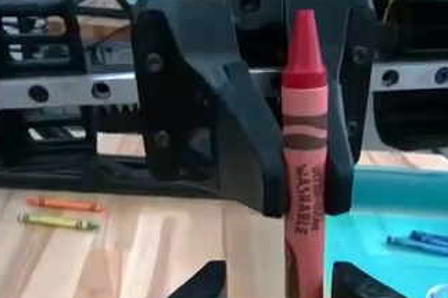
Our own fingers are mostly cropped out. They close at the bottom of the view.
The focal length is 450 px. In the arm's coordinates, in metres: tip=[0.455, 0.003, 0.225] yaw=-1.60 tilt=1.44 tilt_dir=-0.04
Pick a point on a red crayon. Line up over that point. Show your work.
Red crayon: at (301, 214)
Going straight down, the gripper lands at: (287, 286)
Error right in the picture ≈ -0.001 m
Error up in the picture ≈ -0.005 m, after correcting for the viewing angle (in raw pixels, the point is above the landing spot)
Picture right, in the arm's axes = (cos(yaw), sin(yaw)) = (cos(-1.60), sin(-1.60)) = (-0.029, -1.000)
Picture up, in the arm's axes = (-sin(yaw), cos(yaw)) = (1.000, -0.029)
Move = error right × picture right + error up × picture up = -0.001 × (-0.029, -1.000) + (-0.005) × (1.000, -0.029) = (-0.005, 0.001) m
New position = tip + move = (0.455, 0.003) + (-0.005, 0.001) = (0.450, 0.004) m
Length of the move = √((-0.005)² + 0.001²) = 0.005 m
Lined up before moving (within 0.02 m)? 0.005 < 0.02, so yes
